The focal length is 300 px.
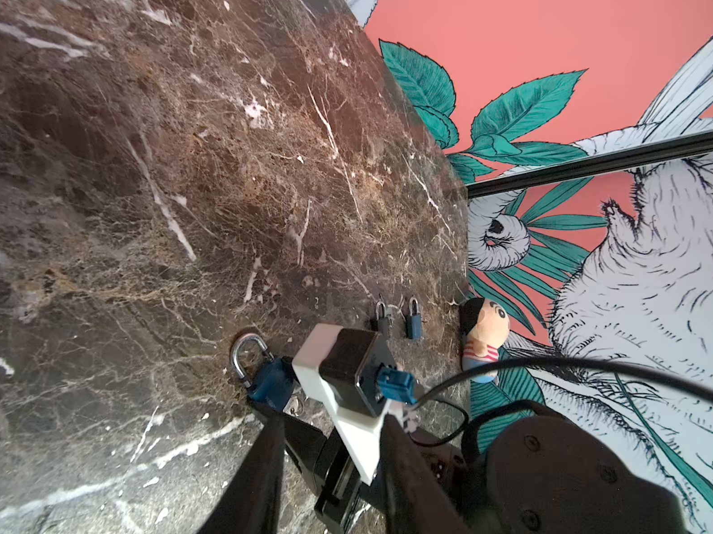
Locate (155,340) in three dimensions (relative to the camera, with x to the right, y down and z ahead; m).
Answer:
(-0.133, 0.045, 0.190)

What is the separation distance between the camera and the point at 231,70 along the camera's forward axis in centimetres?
25.0

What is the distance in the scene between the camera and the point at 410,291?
0.529 meters

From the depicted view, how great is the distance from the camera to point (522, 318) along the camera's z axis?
819mm

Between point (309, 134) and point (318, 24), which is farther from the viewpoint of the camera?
point (318, 24)

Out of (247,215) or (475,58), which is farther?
(475,58)

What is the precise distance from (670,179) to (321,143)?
2.675ft

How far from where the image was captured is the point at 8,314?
0.134 m

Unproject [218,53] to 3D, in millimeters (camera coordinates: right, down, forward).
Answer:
(-116, -168, 240)

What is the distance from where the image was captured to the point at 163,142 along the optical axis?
0.654 feet

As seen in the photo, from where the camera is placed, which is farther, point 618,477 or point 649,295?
point 649,295

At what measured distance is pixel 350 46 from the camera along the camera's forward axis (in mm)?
414

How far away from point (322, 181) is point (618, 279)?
741mm

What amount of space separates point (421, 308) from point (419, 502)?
508mm

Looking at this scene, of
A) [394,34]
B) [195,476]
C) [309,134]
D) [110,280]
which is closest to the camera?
[110,280]

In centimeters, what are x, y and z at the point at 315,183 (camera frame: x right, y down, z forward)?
(-4.8, -8.9, 33.6)

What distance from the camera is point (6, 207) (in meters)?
0.135

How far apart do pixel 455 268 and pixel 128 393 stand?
2.224 ft

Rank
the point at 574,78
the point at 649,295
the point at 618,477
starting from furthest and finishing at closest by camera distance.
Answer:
1. the point at 649,295
2. the point at 574,78
3. the point at 618,477

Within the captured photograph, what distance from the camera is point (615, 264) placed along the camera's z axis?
29.28 inches

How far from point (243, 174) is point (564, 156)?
0.836 metres

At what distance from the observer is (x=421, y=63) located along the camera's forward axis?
1.822 feet

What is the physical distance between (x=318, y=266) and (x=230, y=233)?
112 millimetres
